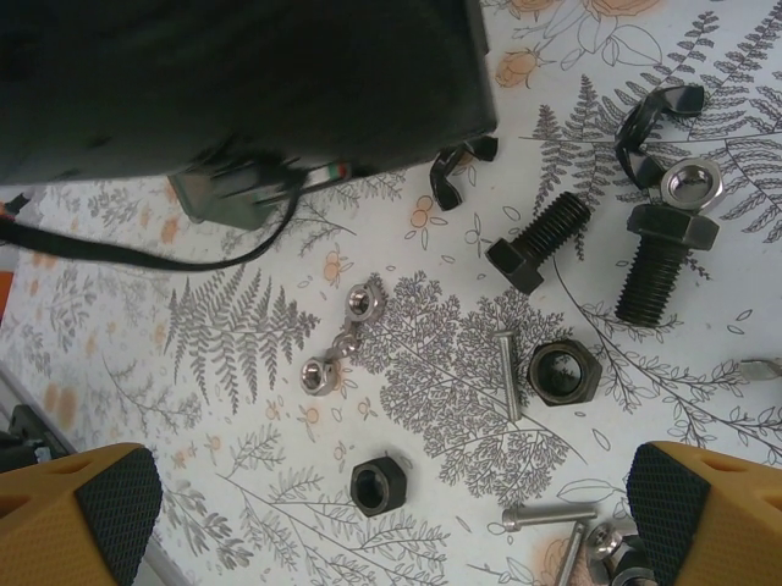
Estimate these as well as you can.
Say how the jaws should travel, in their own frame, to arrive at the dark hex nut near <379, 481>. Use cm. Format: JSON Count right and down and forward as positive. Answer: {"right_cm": -0.7, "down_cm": 11.2, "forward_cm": 9.8}
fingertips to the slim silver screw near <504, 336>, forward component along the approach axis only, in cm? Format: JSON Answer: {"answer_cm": 10.0}
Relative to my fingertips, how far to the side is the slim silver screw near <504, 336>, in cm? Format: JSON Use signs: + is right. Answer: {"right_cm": 4.5}
